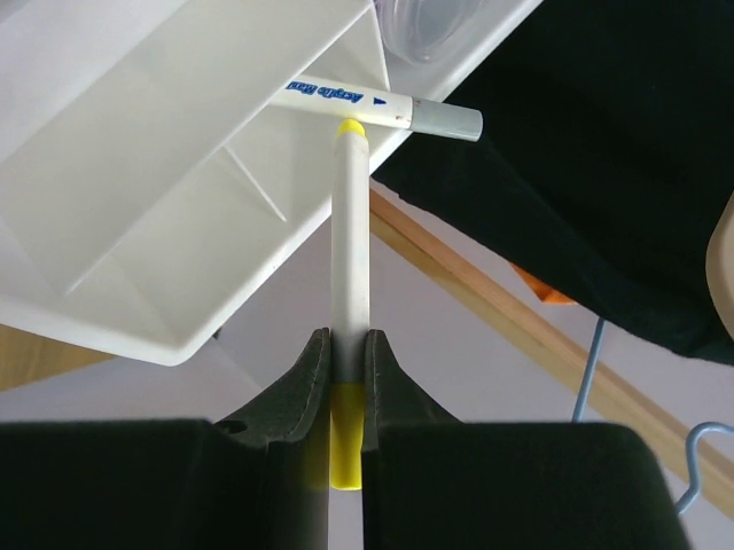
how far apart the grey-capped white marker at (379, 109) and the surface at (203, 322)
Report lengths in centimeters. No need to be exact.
10 centimeters
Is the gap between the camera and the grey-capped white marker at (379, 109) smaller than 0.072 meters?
no
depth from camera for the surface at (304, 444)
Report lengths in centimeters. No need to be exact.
6 centimeters
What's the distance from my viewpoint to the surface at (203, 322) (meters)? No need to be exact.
0.17 meters
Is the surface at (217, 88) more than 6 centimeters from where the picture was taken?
yes
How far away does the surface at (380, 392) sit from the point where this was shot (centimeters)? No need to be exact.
9 centimeters
